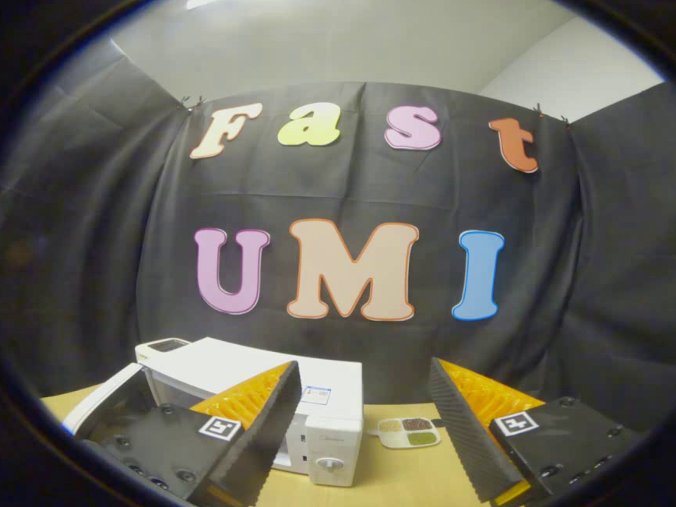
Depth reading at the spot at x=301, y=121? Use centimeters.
75.5
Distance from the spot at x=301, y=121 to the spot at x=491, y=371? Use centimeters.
118.5
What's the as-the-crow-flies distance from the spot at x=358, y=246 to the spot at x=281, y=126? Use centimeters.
56.8
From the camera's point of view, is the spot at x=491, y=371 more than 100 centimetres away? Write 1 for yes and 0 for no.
0
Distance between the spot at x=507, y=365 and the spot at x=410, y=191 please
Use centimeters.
74.4
